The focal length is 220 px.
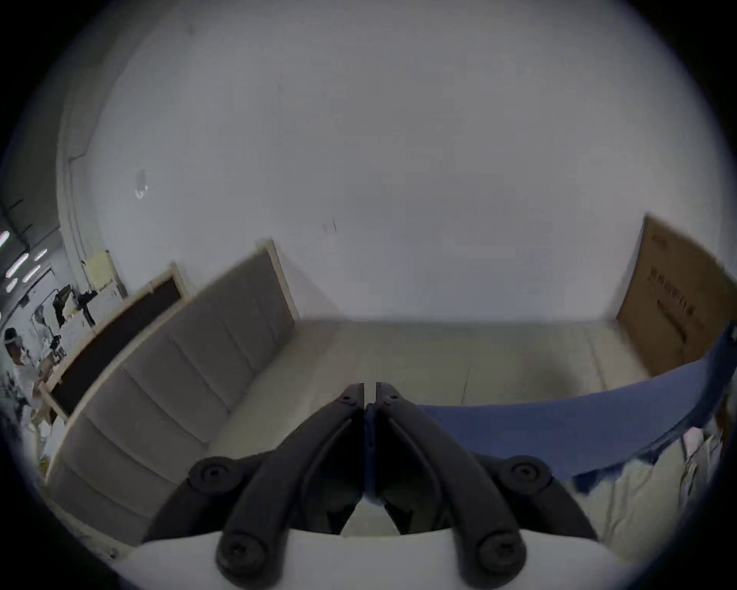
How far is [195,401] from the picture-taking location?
431 mm

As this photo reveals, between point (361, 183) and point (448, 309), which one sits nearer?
point (361, 183)

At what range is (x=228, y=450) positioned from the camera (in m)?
0.424

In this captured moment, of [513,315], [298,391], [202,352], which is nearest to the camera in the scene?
[202,352]

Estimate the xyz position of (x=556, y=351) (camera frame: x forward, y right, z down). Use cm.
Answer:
(53.7, 62.5, 18.5)

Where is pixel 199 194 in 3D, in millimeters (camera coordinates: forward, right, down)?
(750, -797, -476)

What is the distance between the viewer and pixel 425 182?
568 millimetres

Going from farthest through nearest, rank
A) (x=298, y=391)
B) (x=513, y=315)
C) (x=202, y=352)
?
(x=513, y=315)
(x=298, y=391)
(x=202, y=352)

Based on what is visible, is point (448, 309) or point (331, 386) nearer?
point (331, 386)

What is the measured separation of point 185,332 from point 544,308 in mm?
1173

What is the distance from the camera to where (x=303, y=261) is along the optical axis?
822 millimetres

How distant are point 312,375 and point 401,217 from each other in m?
0.572

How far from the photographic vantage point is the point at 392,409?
0.084m

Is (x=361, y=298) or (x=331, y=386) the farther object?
(x=361, y=298)

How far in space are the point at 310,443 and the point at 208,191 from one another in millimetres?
1098

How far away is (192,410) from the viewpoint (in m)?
0.414

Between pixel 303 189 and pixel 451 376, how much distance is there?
75.3 centimetres

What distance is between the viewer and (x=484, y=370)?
563 mm

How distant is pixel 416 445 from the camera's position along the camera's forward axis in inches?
2.43

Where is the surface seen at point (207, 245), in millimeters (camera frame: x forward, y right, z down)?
(905, -827, -258)

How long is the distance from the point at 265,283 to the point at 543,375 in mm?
990

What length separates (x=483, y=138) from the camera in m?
0.449

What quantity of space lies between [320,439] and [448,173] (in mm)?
665
